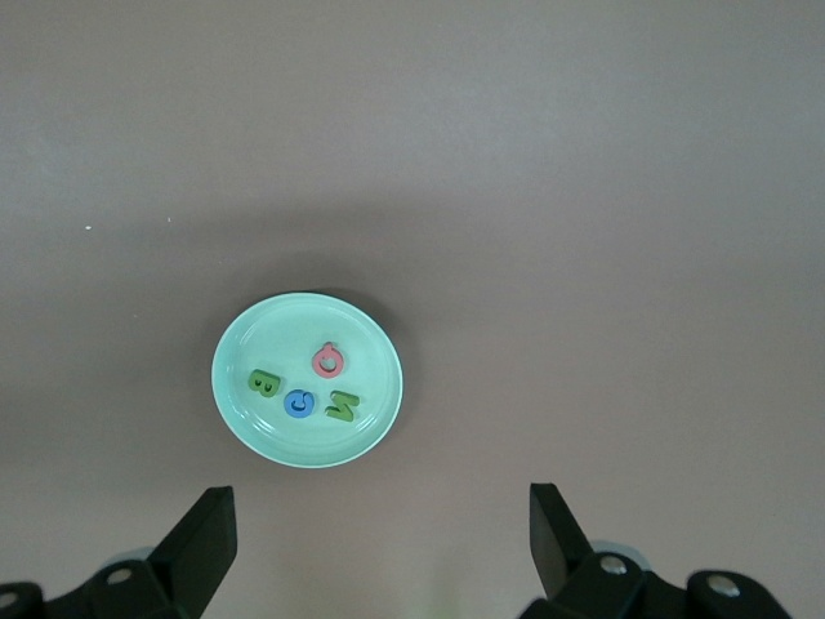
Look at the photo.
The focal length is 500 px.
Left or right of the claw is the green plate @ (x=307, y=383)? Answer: left
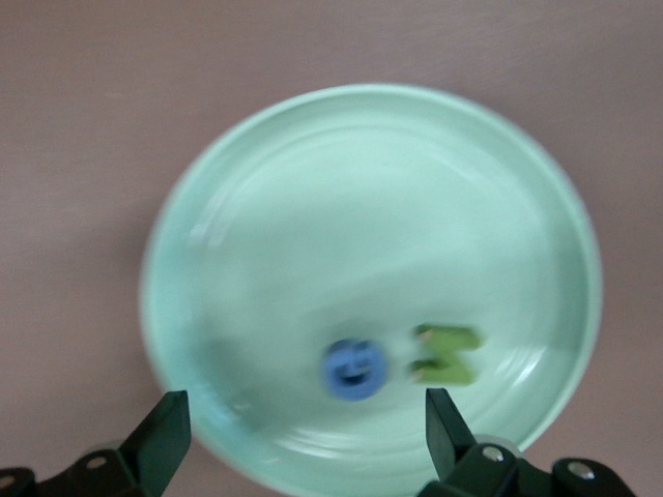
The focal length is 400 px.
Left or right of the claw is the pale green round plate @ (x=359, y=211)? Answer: right
